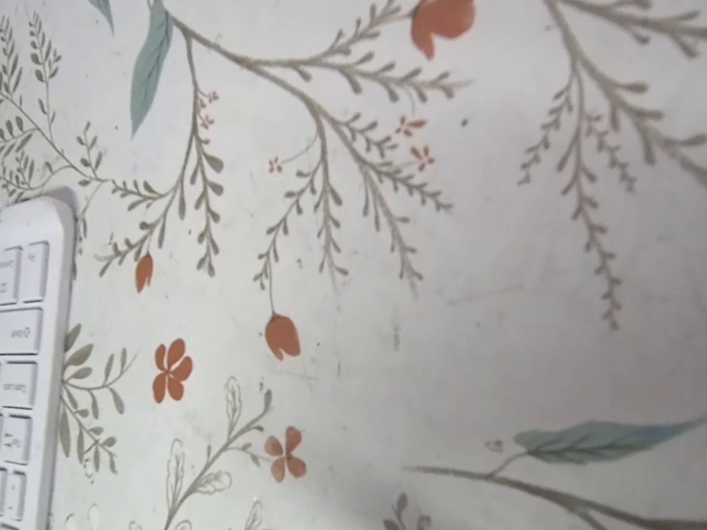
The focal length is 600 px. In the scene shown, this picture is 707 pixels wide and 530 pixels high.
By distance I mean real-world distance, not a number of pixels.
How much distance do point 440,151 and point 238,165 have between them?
0.191 feet

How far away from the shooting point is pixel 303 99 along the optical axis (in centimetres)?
15.8

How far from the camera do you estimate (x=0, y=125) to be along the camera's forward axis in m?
0.24

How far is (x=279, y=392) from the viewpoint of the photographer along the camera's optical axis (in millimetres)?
142

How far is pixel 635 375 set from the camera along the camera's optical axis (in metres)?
0.10

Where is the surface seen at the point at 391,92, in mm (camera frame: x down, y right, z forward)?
(-35, 8, 144)

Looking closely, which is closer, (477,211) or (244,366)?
(477,211)

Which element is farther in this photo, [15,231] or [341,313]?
[15,231]

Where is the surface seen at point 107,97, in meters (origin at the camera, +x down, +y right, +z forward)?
(-0.051, -0.083, 0.205)

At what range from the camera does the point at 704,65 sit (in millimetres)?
112

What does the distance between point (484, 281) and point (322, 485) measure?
2.12 inches

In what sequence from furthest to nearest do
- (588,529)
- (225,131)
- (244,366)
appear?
(225,131) > (244,366) > (588,529)

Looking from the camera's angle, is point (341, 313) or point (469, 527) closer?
point (469, 527)

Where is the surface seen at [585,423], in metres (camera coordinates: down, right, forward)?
(0.026, 0.040, 0.106)

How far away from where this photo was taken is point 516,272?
119 millimetres

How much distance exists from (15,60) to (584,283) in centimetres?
23.6

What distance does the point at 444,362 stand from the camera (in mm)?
122

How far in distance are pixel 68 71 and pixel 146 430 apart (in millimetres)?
131

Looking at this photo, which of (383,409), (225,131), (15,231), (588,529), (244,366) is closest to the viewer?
(588,529)

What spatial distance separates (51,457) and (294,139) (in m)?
0.12

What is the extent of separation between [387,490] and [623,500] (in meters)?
0.04

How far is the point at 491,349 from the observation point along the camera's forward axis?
118 millimetres

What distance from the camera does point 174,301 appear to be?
0.17 m
